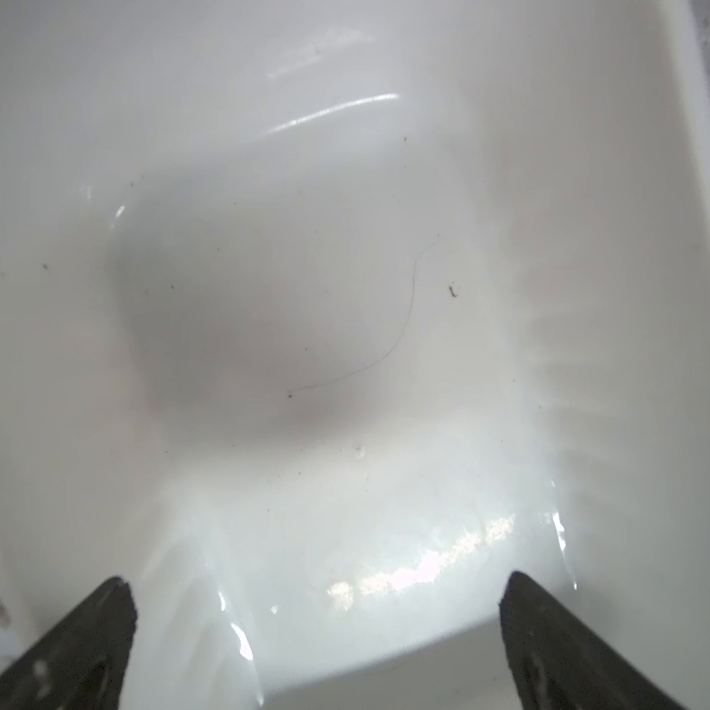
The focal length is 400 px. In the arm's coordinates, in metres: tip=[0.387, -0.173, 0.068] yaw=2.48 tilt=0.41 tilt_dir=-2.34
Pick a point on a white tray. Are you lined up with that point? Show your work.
White tray: at (309, 277)
Where the gripper would land: (311, 503)
Gap right in the picture: about -0.001 m
Gap up in the picture: about 0.076 m
Picture right, in the arm's axes = (cos(yaw), sin(yaw)) = (cos(2.48), sin(2.48)) = (-0.789, 0.614)
Picture up, in the arm's axes = (-sin(yaw), cos(yaw)) = (-0.614, -0.789)
Move = gap right * picture right + gap up * picture up = -0.001 * (-0.789, 0.614) + 0.076 * (-0.614, -0.789) = (-0.046, -0.061) m
Target = tip + move = (0.387, -0.173) + (-0.046, -0.061) = (0.341, -0.234) m
Distance to move = sqrt((-0.046)^2 + (-0.061)^2) = 0.076 m
Lined up (within 0.02 m)? 0.076 >= 0.02, so no
